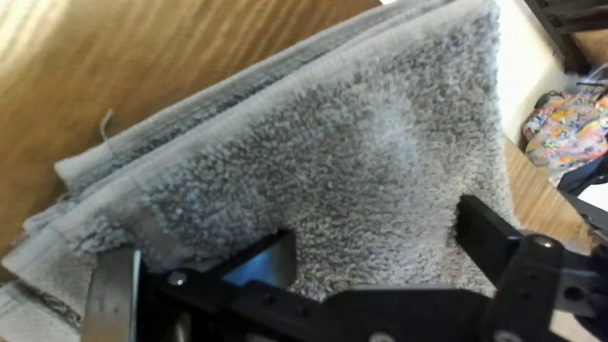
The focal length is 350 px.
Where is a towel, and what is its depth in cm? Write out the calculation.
Pixel: (343, 156)
Endpoints: (65, 166), (502, 143)
Span in pixels = sqrt((502 - 65)^2 + (166 - 143)^2) = 438 px
Real span ≈ 15.5 cm
Distance = focal length * real span / span in pixels = 350 * 15.5 / 438 = 12.4 cm
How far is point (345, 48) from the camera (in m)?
0.11
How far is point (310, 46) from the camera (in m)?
0.11
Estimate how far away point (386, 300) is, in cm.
8.7
